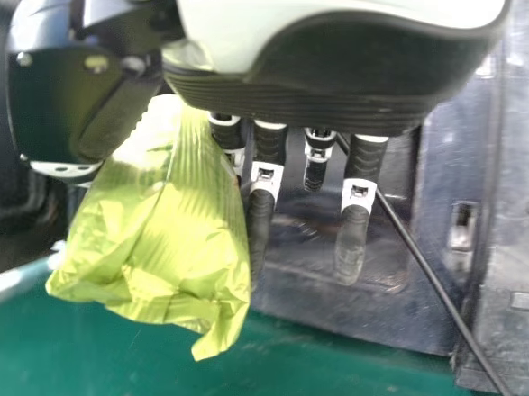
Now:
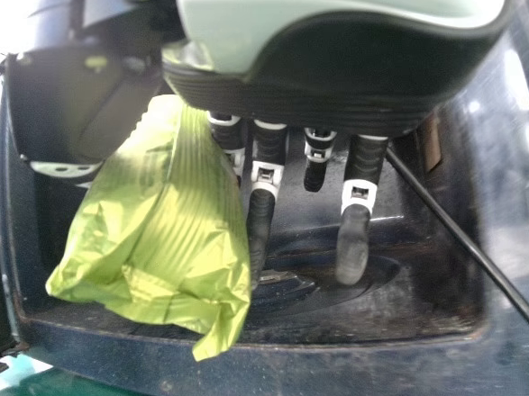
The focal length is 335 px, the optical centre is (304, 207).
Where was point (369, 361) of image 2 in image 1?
[325, 287]
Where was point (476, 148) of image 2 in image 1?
[423, 170]
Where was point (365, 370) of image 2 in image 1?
[321, 292]
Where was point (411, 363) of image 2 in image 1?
[350, 295]
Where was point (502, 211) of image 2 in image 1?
[429, 215]
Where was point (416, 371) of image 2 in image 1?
[352, 301]
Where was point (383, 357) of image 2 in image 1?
[333, 286]
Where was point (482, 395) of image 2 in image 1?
[390, 331]
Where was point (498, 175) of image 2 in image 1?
[433, 192]
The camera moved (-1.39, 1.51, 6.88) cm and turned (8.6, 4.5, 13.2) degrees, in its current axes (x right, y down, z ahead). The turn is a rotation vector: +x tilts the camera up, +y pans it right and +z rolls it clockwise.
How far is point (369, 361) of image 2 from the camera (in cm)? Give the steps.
In image 1: (325, 287)
Lens distortion: too large to triangulate
Estimated depth ≈ 11.9 cm
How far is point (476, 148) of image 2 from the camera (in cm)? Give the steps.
In image 1: (423, 170)
Lens distortion: too large to triangulate
Estimated depth ≈ 10.8 cm
